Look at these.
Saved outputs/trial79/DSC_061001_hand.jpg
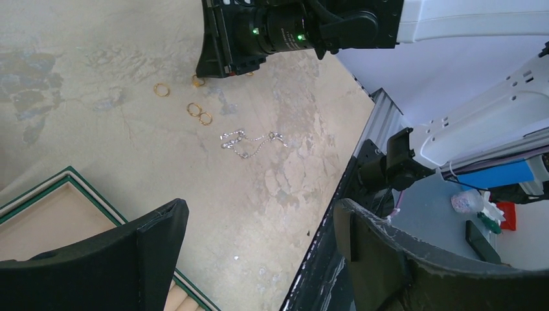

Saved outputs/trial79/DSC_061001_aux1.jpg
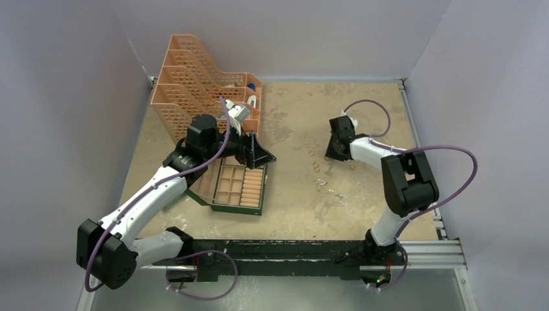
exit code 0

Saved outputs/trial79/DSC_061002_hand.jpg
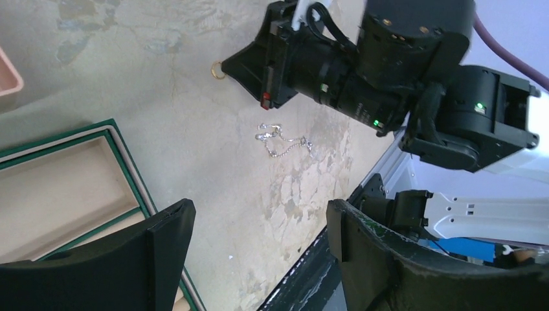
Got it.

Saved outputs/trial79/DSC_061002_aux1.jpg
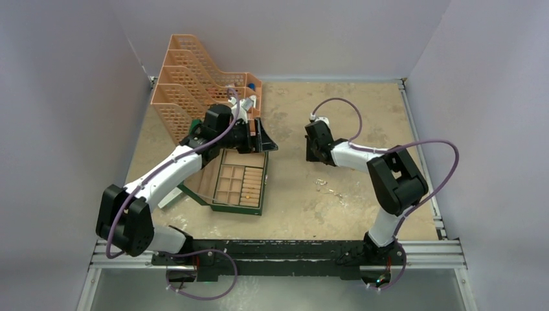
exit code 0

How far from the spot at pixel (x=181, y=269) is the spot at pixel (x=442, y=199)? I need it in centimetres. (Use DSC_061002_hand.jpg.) 43.5 centimeters.
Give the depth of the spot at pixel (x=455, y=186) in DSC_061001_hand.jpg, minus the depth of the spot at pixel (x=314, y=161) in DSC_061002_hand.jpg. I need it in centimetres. 32.1 centimeters.
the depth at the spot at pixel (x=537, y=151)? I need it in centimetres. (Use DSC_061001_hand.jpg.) 63.4 centimeters.
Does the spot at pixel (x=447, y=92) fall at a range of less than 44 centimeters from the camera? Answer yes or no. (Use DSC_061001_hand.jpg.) No.
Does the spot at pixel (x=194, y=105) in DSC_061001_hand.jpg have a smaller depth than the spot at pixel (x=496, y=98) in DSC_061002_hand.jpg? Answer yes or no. No.
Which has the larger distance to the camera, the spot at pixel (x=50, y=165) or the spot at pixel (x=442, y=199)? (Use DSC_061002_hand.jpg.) The spot at pixel (x=442, y=199).
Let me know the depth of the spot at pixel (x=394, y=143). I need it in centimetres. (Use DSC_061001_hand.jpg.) 49.0 centimeters.
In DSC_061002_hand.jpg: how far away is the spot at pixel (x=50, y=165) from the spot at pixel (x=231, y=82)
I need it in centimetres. 21.4 centimeters.
